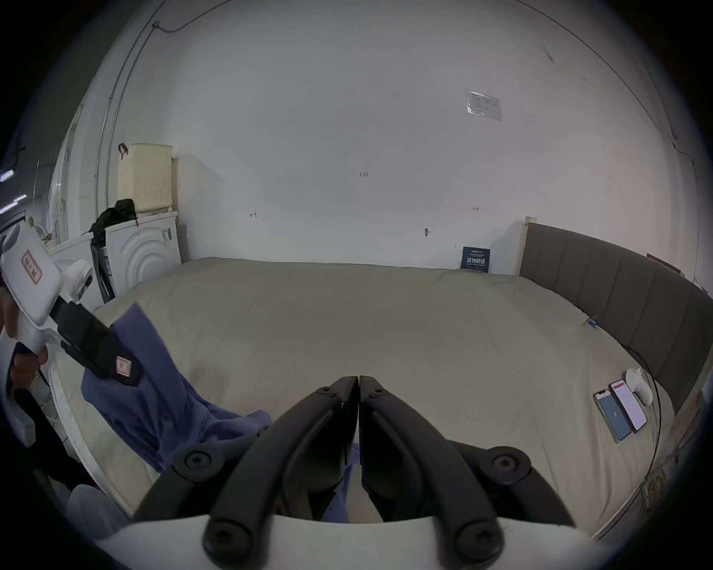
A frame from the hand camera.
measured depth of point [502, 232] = 38.7 inches
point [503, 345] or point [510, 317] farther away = Point [510, 317]
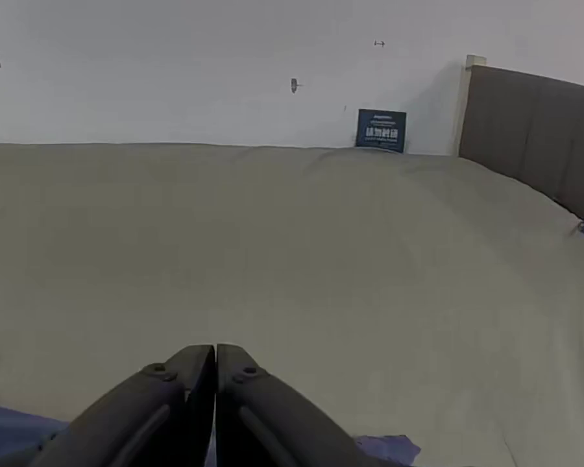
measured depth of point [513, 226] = 25.6 inches
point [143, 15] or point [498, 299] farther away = Point [143, 15]
